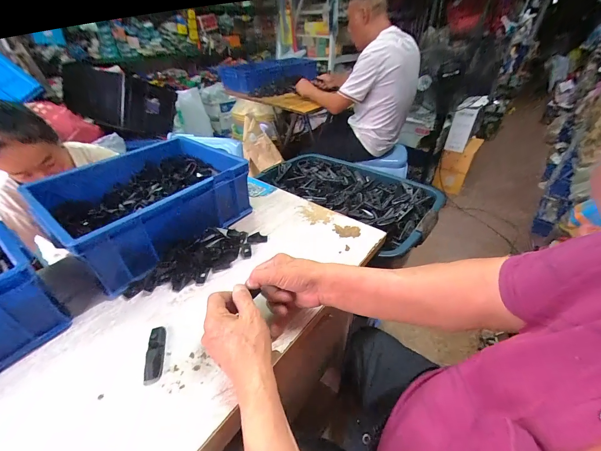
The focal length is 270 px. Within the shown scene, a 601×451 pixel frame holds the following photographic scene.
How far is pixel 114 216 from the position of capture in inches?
21.46

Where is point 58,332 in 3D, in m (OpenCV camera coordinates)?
(-0.359, 0.158, 0.401)

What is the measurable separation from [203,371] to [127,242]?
23.4 cm

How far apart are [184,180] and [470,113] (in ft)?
6.191

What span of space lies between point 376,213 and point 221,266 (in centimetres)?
43.8

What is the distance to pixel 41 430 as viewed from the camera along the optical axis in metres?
0.308

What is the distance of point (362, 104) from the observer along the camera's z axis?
1335 mm

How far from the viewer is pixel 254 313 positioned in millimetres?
336

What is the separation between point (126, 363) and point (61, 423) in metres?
0.080

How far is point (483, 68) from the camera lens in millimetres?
2123

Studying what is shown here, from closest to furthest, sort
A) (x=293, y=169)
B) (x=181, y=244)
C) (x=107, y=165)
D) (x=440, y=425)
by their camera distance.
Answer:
1. (x=440, y=425)
2. (x=181, y=244)
3. (x=107, y=165)
4. (x=293, y=169)

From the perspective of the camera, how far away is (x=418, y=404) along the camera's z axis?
1.071ft

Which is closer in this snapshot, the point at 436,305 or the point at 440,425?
the point at 440,425

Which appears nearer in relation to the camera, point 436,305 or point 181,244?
point 436,305

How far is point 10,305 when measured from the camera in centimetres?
34.3

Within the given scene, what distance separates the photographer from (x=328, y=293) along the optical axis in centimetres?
37.1

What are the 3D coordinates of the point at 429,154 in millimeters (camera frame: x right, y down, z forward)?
(926, -511, 1944)

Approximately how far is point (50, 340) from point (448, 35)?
87.92 inches

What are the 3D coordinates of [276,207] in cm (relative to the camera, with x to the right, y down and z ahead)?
(-5.9, -4.3, 65.3)

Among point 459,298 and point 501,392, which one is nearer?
point 501,392

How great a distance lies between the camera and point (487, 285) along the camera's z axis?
0.324m

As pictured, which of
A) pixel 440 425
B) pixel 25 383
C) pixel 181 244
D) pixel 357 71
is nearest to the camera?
pixel 440 425

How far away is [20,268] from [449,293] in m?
0.539
